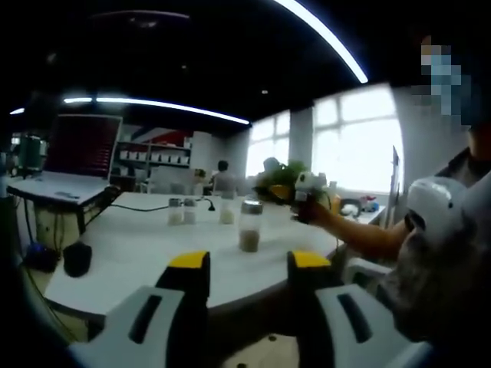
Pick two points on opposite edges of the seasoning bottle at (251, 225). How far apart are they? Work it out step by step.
Physical size ≈ 5.0 cm
Opposite edges: (239, 224), (260, 226)
Size in the image = √((260 − 239)² + (226 − 224)²) = 21 px
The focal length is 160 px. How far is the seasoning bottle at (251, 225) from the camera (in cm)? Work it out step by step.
Distance from the camera = focal length × physical size ÷ size in the image = 160 × 5.0 ÷ 21 = 38.1 cm
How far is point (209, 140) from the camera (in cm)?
550.6
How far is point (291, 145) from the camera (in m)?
3.357
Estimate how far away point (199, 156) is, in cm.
525.4
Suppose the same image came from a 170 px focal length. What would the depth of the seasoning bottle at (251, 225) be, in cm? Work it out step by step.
Distance from the camera = focal length × physical size ÷ size in the image = 170 × 5.0 ÷ 21 = 40.5 cm
